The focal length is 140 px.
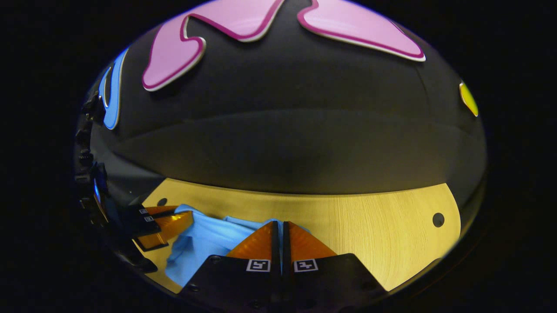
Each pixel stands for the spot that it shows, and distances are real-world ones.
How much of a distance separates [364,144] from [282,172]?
141 mm

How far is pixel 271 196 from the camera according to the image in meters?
0.337

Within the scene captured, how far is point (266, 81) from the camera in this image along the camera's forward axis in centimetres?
11.2

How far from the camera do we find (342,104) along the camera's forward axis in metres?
0.121

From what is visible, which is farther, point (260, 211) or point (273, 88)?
point (260, 211)

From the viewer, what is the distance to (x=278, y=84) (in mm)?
114

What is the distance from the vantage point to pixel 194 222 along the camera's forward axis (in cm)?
15.6

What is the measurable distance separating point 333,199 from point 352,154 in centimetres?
16.6

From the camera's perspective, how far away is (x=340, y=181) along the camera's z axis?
240 mm

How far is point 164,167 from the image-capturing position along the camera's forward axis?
31.0cm

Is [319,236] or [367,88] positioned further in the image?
[319,236]

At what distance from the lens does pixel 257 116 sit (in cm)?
14.7

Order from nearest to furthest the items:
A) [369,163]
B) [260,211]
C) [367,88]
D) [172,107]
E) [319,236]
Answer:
1. [367,88]
2. [172,107]
3. [369,163]
4. [319,236]
5. [260,211]

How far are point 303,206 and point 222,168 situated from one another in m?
0.200

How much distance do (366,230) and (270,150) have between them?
257mm

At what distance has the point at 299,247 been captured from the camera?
84mm

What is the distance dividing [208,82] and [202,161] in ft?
0.587

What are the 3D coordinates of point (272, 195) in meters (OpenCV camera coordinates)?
(-0.017, 0.102, 0.339)

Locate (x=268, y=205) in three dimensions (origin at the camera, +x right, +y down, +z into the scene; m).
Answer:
(-0.026, 0.122, 0.315)

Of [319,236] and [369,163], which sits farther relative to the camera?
[319,236]

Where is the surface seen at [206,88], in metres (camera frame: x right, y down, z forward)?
(-0.080, -0.089, 0.118)

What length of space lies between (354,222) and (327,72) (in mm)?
293

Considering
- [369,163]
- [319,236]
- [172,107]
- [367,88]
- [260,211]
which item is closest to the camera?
[367,88]
